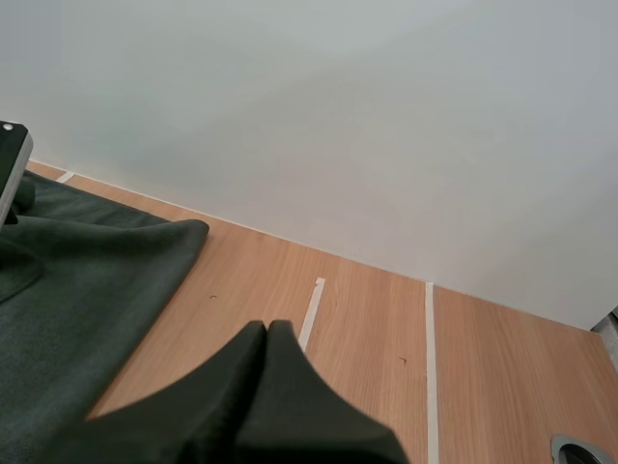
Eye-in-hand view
Work out how far the towel at pixel column 77, row 290 is from the camera's viewpoint.
(a) 34.7 inches (b) 17.7 inches
Answer:
b
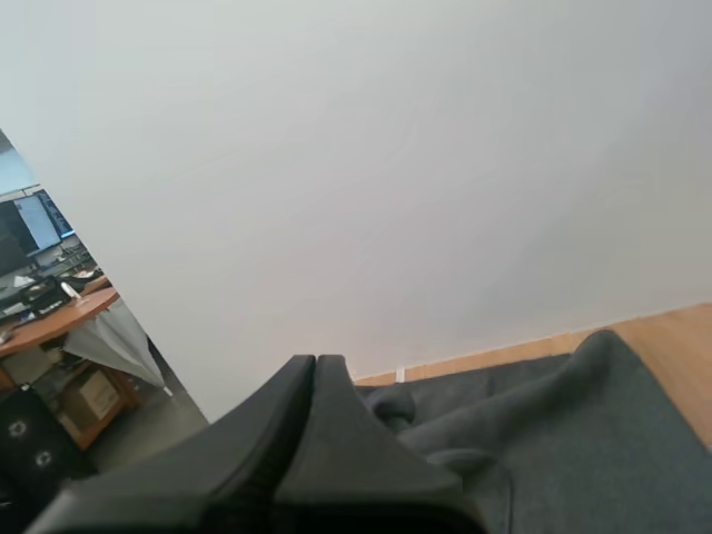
Work out how far point column 371, row 204 is from the camera's viewpoint.
(a) 19.9 inches (b) 10.0 inches
Answer:
a
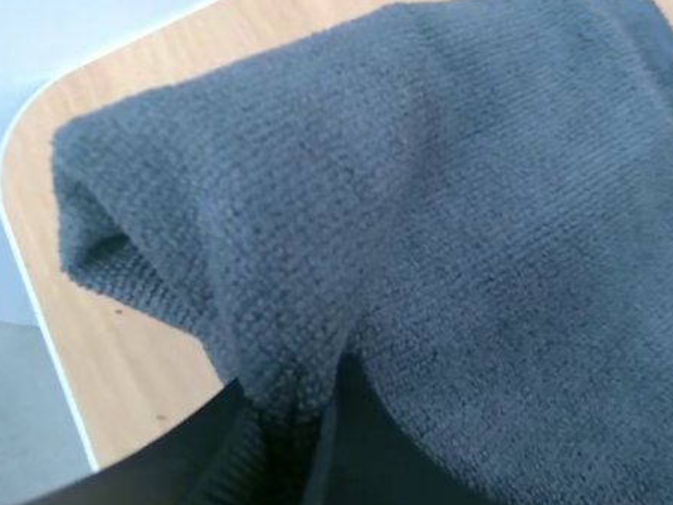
Work out how far point column 354, row 177 is from the camera's viewpoint.
(a) 8.2 inches (b) 2.9 inches (c) 1.7 inches (d) 4.9 inches
Answer:
d
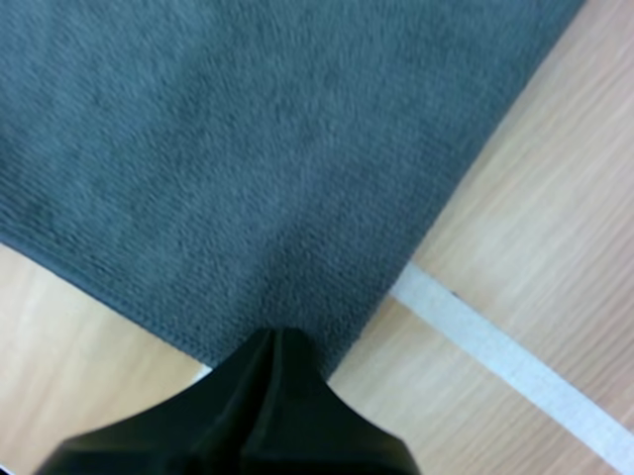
Work out how far point column 258, row 48 is from the camera's viewpoint.
(a) 4.2 inches (b) 1.0 inches (c) 2.0 inches
Answer:
a
